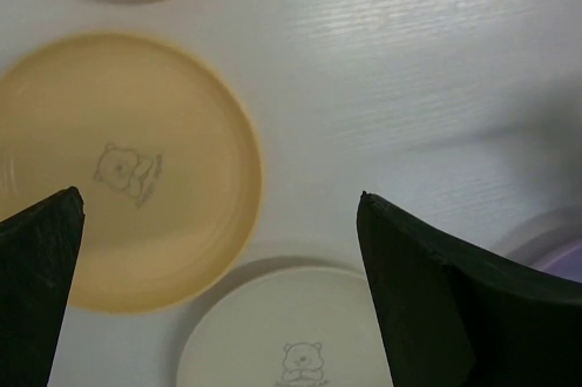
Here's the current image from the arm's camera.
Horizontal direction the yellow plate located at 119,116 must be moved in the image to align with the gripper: right.
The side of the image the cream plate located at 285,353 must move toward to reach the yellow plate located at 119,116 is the left.
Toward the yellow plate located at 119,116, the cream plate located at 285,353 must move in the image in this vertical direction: up.
